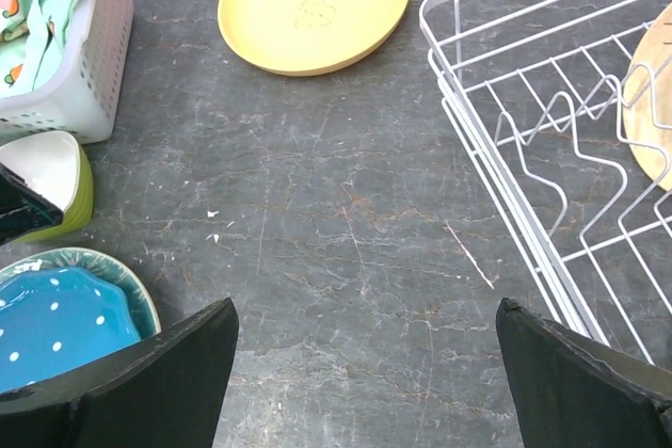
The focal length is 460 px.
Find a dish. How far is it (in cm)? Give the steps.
Position in the image: (302, 37)
Edge pixels: (223, 37), (387, 37)
Size in pixels = 387 − 223 = 164 px
True size ≈ 16.6 cm
Depth = focal length × true size ÷ size in pixels = 460 × 16.6 ÷ 164 = 46.6 cm
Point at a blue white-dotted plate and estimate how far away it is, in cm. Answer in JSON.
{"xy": [48, 322], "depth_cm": 37.3}
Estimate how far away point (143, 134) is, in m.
0.464
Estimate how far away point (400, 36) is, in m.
0.463
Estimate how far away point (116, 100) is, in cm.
47.0
